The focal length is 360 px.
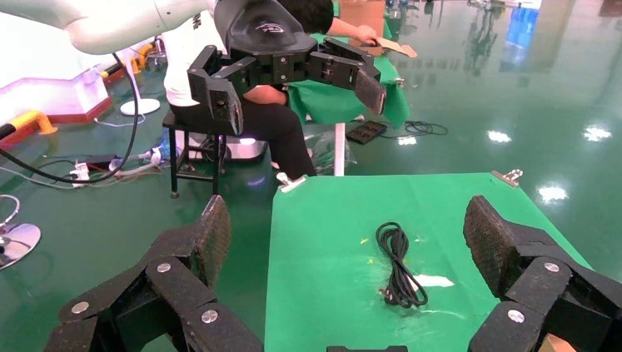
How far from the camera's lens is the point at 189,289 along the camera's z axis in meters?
0.090

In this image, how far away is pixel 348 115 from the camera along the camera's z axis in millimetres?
1690

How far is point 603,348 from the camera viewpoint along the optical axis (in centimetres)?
8.8

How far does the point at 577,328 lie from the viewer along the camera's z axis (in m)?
0.090

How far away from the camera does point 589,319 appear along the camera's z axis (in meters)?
0.087

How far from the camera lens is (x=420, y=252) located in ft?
2.182

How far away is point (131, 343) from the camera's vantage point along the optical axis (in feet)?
0.308

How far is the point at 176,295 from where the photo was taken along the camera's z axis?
8.8 centimetres

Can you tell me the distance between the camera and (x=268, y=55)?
316 mm
